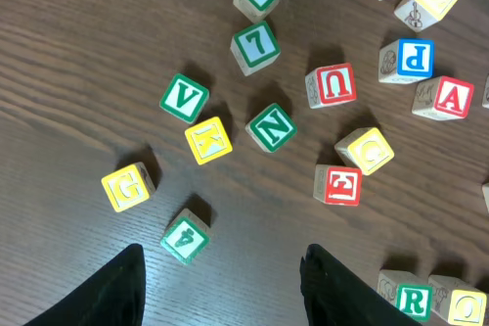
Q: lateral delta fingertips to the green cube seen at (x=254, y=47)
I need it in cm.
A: Probably 2.7 cm to the right.
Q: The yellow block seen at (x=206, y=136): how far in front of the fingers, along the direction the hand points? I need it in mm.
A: About 160 mm.
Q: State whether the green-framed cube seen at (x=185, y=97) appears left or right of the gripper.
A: Pretty sure it's left.
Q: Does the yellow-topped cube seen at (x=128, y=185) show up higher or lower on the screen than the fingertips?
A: In the frame, the yellow-topped cube seen at (x=128, y=185) appears higher than the fingertips.
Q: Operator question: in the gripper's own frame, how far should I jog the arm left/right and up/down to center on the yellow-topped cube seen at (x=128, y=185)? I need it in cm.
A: The gripper should go 7.3 cm to the left and 6.3 cm down.
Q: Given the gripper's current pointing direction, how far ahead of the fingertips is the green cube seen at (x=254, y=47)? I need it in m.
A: 0.192 m along the approach axis.
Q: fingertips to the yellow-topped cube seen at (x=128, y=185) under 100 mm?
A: nope
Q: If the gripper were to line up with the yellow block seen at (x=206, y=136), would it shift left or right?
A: Left!
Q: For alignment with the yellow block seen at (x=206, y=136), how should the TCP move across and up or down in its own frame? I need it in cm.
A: Aligning the claw with the yellow block seen at (x=206, y=136) in the gripper frame takes 1.1 cm to the left and 2.9 cm down.
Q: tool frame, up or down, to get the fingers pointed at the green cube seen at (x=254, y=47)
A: In the end effector's frame, the vertical direction toward the green cube seen at (x=254, y=47) is up.
